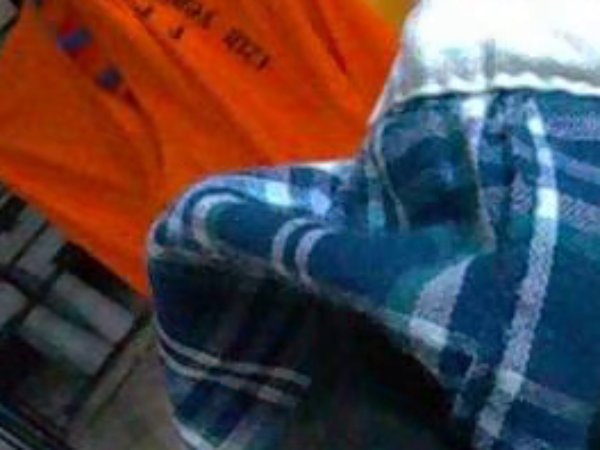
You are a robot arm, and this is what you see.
Operator: I need the actual distance from point 264,244 to point 573,105, not the on-screen one. Round it. Tell me briefly.
Robot: I get 0.03m.
Operator: For this image, determine the depth of point 126,123. Round it. Tell me briefly.
Robot: The depth is 0.84m.
Operator: Depth-wise, how much farther is point 64,42 than point 403,387? Round it. Tell me briefly.
Robot: Looks like 0.78m.
